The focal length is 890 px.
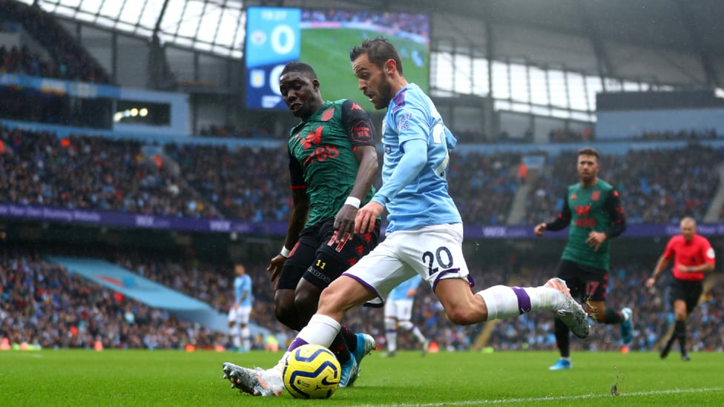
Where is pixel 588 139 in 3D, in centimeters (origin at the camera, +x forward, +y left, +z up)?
(4344, -1112, 313)

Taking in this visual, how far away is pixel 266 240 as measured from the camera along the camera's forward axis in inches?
1512

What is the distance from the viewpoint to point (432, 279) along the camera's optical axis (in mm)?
5234

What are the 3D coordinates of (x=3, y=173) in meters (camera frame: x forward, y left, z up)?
(31.28, 12.67, 1.07)

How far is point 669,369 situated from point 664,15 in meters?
31.7

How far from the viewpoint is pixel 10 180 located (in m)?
31.1

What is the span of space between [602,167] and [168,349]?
850 inches

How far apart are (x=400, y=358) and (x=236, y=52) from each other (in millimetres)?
31722

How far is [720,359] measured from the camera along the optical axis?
14570 mm

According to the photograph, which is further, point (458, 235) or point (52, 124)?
point (52, 124)

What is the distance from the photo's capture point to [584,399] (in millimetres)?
5414

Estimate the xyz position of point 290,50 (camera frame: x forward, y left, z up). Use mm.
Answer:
(34562, 2794, 5993)

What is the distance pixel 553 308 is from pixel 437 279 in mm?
866

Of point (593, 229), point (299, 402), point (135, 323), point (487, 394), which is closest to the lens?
point (299, 402)

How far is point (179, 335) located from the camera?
3017 cm

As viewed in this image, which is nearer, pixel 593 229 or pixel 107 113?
pixel 593 229

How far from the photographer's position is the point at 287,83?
632 cm

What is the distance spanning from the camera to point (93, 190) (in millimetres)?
33750

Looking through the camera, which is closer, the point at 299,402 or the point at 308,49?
the point at 299,402

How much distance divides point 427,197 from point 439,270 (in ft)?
1.57

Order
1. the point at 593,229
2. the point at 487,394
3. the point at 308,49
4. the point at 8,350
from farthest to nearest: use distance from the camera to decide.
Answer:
the point at 308,49, the point at 8,350, the point at 593,229, the point at 487,394

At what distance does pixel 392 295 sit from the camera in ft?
52.7

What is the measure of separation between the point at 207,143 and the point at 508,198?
1407 cm
